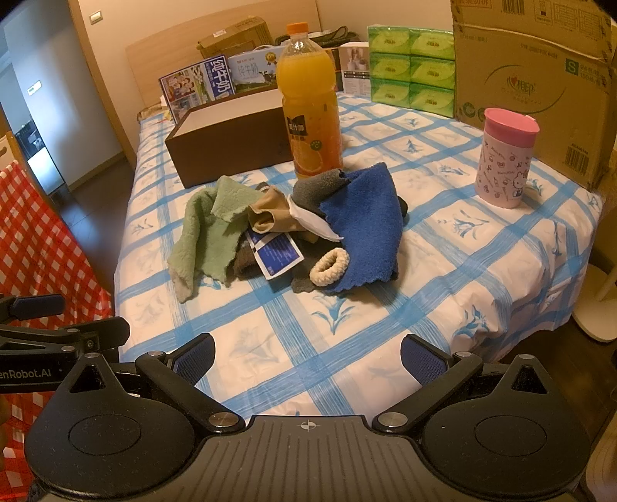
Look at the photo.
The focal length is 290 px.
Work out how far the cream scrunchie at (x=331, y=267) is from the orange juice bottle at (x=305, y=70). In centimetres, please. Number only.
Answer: 27.7
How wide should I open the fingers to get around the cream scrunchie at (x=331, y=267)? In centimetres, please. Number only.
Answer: 4.9
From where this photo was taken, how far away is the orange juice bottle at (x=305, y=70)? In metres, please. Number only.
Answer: 0.338
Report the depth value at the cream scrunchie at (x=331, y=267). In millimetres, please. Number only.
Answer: 335
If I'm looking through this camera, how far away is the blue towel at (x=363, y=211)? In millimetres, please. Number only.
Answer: 330
